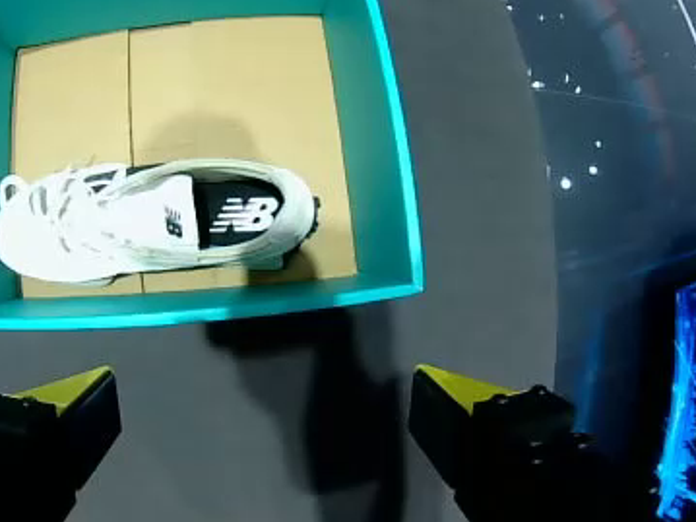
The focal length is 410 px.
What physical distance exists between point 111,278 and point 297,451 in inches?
10.28

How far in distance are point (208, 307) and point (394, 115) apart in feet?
0.604

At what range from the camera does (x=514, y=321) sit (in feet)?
1.563

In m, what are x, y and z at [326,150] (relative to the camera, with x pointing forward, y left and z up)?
(0.403, 0.020, 0.111)

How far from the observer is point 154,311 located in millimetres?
250

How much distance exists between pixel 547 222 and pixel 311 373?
0.346 meters

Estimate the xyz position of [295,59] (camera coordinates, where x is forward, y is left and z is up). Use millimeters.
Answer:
(390, 48, 210)

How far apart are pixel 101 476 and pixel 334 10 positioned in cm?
55.3

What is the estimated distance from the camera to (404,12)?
43.2 cm

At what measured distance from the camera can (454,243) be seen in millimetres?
449

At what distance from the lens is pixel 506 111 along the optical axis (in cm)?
47.0

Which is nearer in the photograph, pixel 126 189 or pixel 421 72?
pixel 126 189

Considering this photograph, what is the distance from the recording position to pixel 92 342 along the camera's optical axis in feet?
1.143

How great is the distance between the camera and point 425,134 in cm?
43.8

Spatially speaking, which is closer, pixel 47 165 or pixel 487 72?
pixel 47 165

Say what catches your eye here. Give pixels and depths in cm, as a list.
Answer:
- white shoe (150, 218): 26.9 cm

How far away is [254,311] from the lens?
0.842 ft

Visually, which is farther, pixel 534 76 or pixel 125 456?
pixel 534 76
